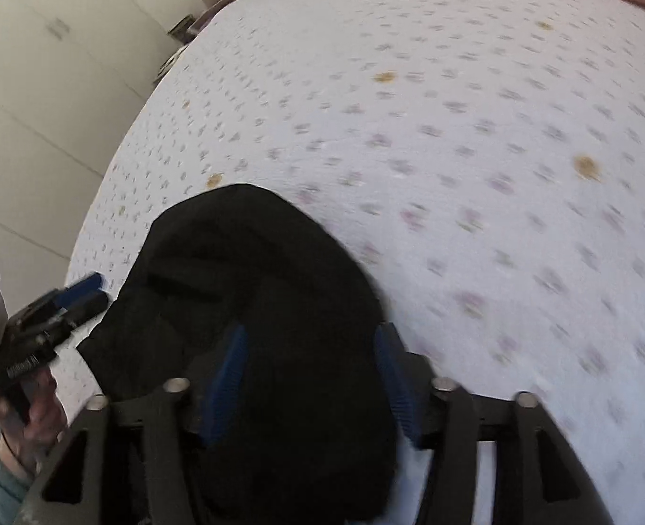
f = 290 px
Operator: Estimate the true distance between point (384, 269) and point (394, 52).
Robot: Around 23cm.
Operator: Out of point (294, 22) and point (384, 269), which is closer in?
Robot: Point (384, 269).
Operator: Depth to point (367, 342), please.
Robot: Around 16cm.
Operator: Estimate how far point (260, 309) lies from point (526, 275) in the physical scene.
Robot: Around 16cm.
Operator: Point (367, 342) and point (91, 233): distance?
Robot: Around 55cm.
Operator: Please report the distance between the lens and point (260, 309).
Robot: Around 18cm.
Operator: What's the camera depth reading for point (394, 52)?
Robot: Around 24cm.
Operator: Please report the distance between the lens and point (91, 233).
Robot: Around 43cm.
